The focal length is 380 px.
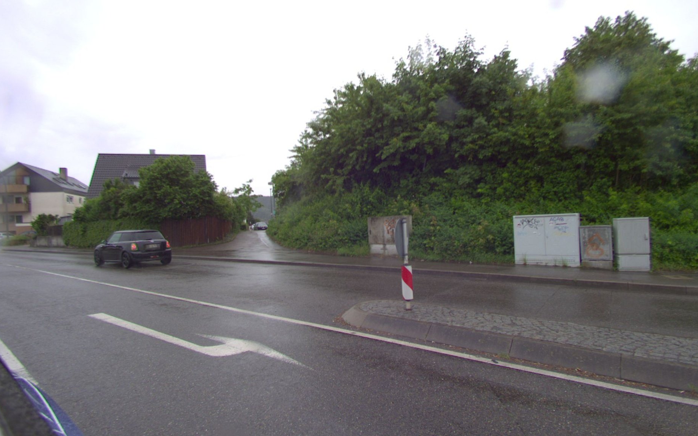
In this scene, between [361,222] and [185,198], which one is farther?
[185,198]

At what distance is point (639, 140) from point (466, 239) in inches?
272

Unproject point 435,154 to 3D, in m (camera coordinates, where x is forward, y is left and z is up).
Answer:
(16.77, -3.85, 2.73)

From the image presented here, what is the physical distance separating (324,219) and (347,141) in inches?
164

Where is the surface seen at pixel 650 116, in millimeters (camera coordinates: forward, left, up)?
(12788, -10155, 3339)

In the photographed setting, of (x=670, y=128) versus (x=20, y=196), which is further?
(x=20, y=196)

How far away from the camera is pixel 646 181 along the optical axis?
47.1 feet

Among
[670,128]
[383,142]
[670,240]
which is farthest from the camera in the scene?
[383,142]

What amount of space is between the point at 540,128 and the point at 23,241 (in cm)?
5055

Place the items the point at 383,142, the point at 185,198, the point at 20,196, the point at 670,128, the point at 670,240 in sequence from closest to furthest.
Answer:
the point at 670,240 → the point at 670,128 → the point at 383,142 → the point at 185,198 → the point at 20,196

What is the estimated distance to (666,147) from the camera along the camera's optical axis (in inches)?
492

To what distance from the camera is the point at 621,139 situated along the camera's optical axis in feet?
44.1

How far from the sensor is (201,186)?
75.1ft

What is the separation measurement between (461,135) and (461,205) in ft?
9.40

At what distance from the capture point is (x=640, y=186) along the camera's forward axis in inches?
517

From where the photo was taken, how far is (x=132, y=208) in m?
22.8

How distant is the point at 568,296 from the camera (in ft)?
36.6

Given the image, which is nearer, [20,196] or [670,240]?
[670,240]

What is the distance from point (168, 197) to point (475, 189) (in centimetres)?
1653

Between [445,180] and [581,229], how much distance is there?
6147 mm

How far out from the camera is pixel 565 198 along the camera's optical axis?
14273mm

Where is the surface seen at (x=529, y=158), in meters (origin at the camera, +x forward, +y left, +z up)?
(15.44, -7.38, 2.34)

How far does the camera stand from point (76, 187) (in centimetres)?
6565
